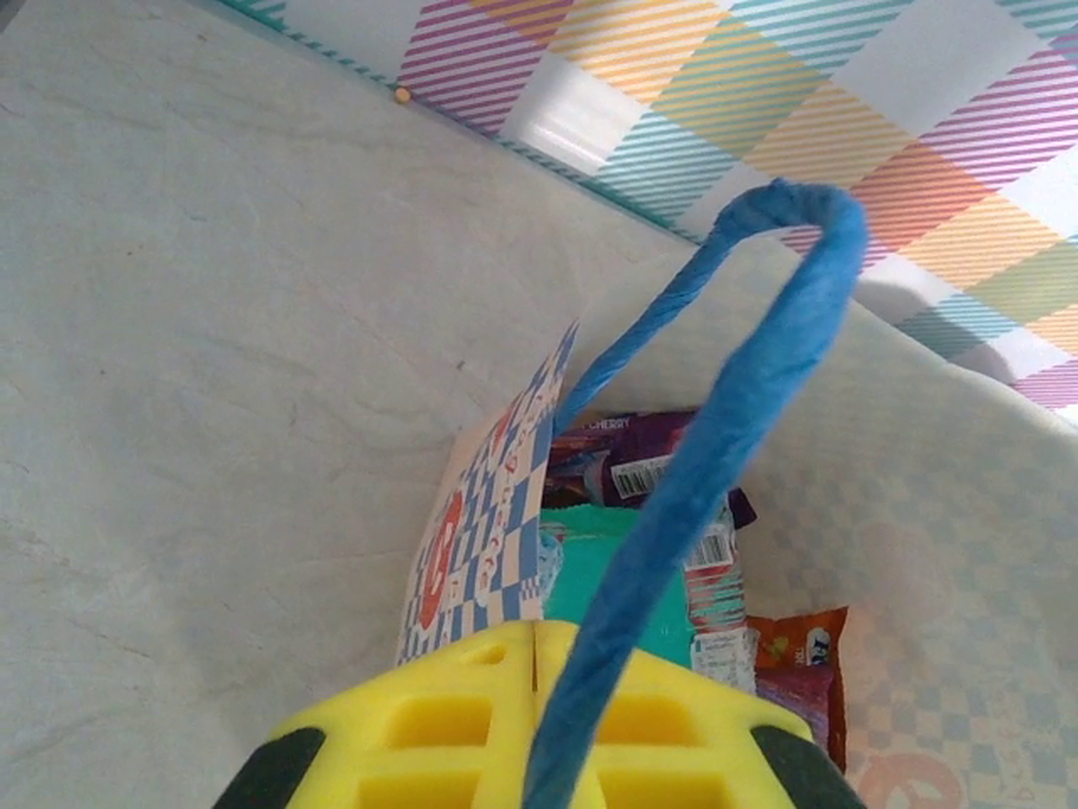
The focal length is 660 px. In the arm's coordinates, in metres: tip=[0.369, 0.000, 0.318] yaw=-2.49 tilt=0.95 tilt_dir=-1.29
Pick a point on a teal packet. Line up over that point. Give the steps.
Teal packet: at (588, 548)
Going straight down, the gripper lands at: (272, 686)
Offset right in the picture ≈ 0.090 m
Offset up in the picture ≈ 0.047 m
Picture right, in the arm's axes = (cos(yaw), sin(yaw)) = (cos(-2.49), sin(-2.49)) = (-0.795, -0.606)
Picture up, in the arm's axes = (-sin(yaw), cos(yaw)) = (0.606, -0.795)
Move = offset right * picture right + offset up * picture up = 0.090 * (-0.795, -0.606) + 0.047 * (0.606, -0.795) = (-0.043, -0.092) m
New position = tip + move = (0.369, 0.000) + (-0.043, -0.092) = (0.326, -0.092) m
Length of the move = sqrt((-0.043)^2 + (-0.092)^2) = 0.102 m
Lined up already (within 0.02 m)? 0.102 >= 0.02, so no
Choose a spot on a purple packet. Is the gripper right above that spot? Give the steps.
Purple packet: at (632, 452)
Going straight down, the gripper lands at: (272, 686)
Offset right in the picture ≈ 0.137 m
Offset up in the picture ≈ 0.103 m
Picture right, in the arm's axes = (cos(yaw), sin(yaw)) = (cos(-2.49), sin(-2.49)) = (-0.795, -0.606)
Picture up, in the arm's axes = (-sin(yaw), cos(yaw)) = (0.606, -0.795)
Move = offset right * picture right + offset up * picture up = 0.137 * (-0.795, -0.606) + 0.103 * (0.606, -0.795) = (-0.046, -0.165) m
New position = tip + move = (0.369, 0.000) + (-0.046, -0.165) = (0.323, -0.165) m
Length of the move = sqrt((-0.046)^2 + (-0.165)^2) = 0.171 m
Lined up (within 0.02 m)? 0.171 >= 0.02, so no
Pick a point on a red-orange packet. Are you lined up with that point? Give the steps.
Red-orange packet: at (805, 661)
Going straight down, the gripper lands at: (272, 686)
Offset right in the picture ≈ 0.242 m
Offset up in the picture ≈ 0.009 m
Picture right, in the arm's axes = (cos(yaw), sin(yaw)) = (cos(-2.49), sin(-2.49)) = (-0.795, -0.606)
Picture up, in the arm's axes = (-sin(yaw), cos(yaw)) = (0.606, -0.795)
Move = offset right * picture right + offset up * picture up = 0.242 * (-0.795, -0.606) + 0.009 * (0.606, -0.795) = (-0.187, -0.154) m
New position = tip + move = (0.369, 0.000) + (-0.187, -0.154) = (0.182, -0.154) m
Length of the move = sqrt((-0.187)^2 + (-0.154)^2) = 0.242 m
Lined up (within 0.02 m)? 0.242 >= 0.02, so no
